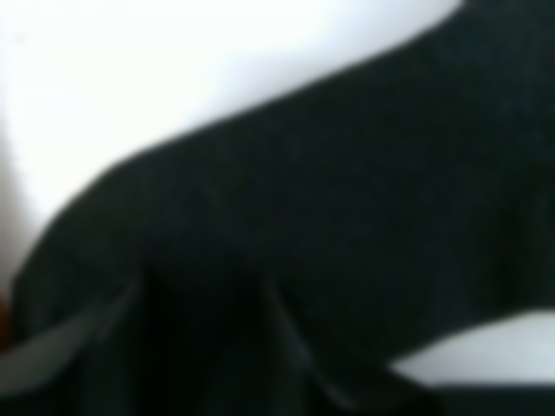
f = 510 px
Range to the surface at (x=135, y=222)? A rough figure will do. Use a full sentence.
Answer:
In this image, the depth of the surface at (x=135, y=222) is roughly 5 inches.
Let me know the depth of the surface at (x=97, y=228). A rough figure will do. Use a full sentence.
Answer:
The distance from the camera to the surface at (x=97, y=228) is 5 inches.
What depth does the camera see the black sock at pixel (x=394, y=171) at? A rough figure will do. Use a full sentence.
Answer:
The black sock at pixel (x=394, y=171) sits 6 inches from the camera.
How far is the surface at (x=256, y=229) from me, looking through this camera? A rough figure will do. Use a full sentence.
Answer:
The distance between the lens and the surface at (x=256, y=229) is 6 inches.
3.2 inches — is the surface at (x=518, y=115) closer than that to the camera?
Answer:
No
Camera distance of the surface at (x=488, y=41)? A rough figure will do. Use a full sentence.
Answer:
The surface at (x=488, y=41) sits 6 inches from the camera.
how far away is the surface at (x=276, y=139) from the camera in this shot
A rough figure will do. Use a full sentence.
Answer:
The scene depth at the surface at (x=276, y=139) is 6 inches.
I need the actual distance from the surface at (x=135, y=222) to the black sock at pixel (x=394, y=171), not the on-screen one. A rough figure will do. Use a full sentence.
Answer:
The actual distance between the surface at (x=135, y=222) and the black sock at pixel (x=394, y=171) is close to 3 inches.
